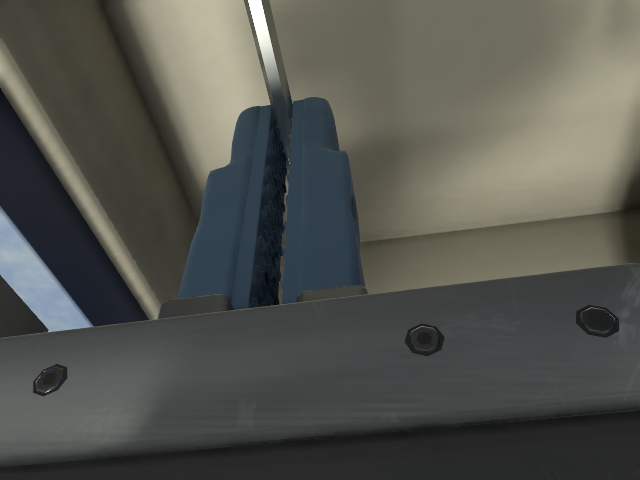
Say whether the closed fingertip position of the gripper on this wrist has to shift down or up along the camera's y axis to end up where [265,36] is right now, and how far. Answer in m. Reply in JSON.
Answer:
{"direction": "up", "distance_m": 0.018}

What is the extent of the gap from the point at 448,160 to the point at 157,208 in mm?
150

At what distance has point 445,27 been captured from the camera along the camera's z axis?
0.22 meters

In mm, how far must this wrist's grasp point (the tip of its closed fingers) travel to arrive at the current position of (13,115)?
89

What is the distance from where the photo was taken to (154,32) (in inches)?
8.67

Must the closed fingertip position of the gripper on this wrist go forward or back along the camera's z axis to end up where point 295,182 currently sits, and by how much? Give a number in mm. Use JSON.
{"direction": "back", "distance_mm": 36}

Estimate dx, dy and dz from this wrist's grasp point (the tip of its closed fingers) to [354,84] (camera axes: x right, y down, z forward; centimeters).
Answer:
(2.5, -4.1, 8.7)

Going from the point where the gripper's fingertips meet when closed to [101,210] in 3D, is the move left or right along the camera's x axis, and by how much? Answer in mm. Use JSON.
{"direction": "left", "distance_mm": 73}

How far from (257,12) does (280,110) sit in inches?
1.04

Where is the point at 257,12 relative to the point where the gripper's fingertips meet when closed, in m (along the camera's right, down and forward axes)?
(-0.006, -0.023, -0.029)

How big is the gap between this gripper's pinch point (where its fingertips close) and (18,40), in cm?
8.8

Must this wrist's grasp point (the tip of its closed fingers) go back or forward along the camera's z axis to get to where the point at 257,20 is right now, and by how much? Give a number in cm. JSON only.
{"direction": "back", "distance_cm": 2.7}

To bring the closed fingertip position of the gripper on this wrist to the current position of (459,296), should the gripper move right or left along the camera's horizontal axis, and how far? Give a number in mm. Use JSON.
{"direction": "right", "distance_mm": 28}

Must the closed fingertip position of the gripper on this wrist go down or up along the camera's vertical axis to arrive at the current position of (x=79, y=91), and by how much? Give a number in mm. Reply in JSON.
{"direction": "up", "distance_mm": 22}

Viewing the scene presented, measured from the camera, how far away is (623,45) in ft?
0.74

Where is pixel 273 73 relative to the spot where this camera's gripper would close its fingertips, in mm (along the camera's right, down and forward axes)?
(-3, -11, -18)

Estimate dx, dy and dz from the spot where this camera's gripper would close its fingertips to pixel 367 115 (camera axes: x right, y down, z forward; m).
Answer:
(0.032, -0.029, 0.098)

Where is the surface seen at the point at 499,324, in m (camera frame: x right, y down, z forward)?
(0.022, 0.011, 0.063)

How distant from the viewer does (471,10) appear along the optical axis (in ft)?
0.70
